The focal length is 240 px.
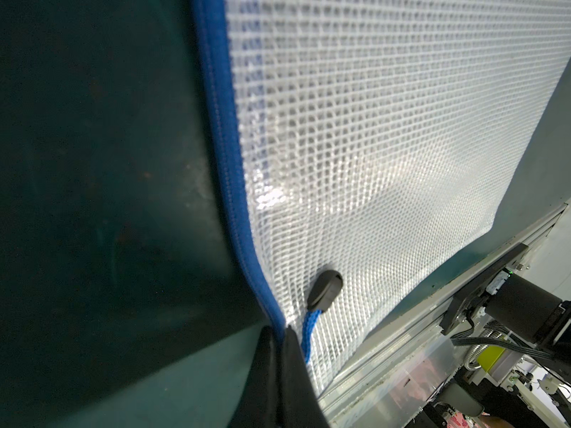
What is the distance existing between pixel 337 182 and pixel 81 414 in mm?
107

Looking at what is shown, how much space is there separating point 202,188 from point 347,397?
232 millimetres

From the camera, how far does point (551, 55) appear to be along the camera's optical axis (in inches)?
5.07

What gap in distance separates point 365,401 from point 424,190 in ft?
0.785

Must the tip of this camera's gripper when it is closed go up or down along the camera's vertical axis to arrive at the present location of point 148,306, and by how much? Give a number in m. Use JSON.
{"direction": "up", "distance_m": 0.023}

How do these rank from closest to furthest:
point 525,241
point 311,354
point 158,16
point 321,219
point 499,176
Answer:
1. point 158,16
2. point 321,219
3. point 311,354
4. point 499,176
5. point 525,241

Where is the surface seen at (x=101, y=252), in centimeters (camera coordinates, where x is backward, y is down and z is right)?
(-5.7, 0.9, -4.4)

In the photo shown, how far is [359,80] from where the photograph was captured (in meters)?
0.068

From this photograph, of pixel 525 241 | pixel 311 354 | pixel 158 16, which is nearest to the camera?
pixel 158 16

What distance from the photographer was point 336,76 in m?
0.064

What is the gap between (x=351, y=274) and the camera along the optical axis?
118 mm

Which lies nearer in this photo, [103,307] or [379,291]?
[103,307]

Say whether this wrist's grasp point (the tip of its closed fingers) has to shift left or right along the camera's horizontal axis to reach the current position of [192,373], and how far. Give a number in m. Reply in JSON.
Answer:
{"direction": "left", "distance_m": 0.035}

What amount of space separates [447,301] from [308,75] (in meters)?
0.297

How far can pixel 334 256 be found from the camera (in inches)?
4.07

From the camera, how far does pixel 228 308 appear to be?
0.291 ft

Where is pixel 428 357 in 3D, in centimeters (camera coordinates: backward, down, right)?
(-34.6, 19.1, 20.3)

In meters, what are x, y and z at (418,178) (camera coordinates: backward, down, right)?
(-0.110, -0.015, 0.060)

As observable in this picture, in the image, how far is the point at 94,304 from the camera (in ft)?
0.202

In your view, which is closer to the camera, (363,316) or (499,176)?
(363,316)

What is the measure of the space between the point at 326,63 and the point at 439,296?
258mm

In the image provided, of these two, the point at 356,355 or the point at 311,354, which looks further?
the point at 356,355

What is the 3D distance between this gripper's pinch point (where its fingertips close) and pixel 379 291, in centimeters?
7.7

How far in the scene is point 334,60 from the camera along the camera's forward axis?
0.201 ft

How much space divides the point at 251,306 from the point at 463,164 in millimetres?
130

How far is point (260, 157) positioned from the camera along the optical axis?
0.065m

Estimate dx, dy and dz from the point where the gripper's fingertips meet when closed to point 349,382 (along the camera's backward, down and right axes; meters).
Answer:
(-0.105, 0.082, 0.054)
